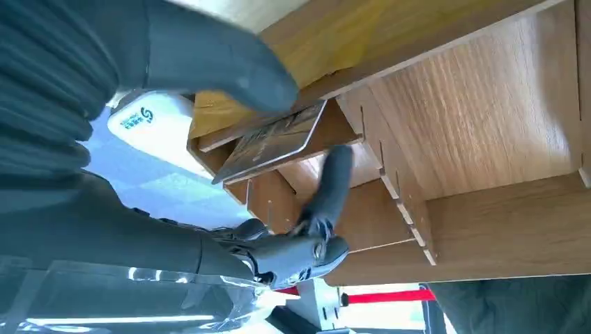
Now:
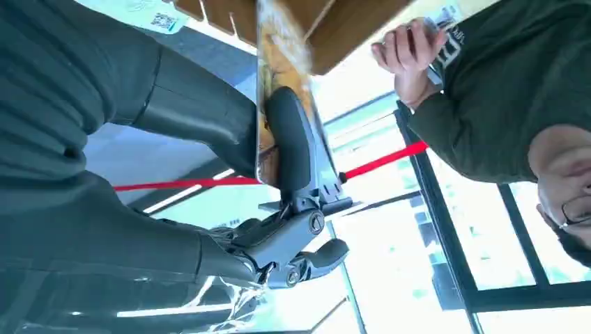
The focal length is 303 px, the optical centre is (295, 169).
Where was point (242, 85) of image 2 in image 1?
hidden
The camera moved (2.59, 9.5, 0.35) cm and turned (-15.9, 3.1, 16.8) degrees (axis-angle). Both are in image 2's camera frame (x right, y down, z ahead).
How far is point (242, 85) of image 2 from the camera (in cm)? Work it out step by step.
Same point in image 1: hidden, so can't triangulate
Estimated depth ≈ 205.6 cm
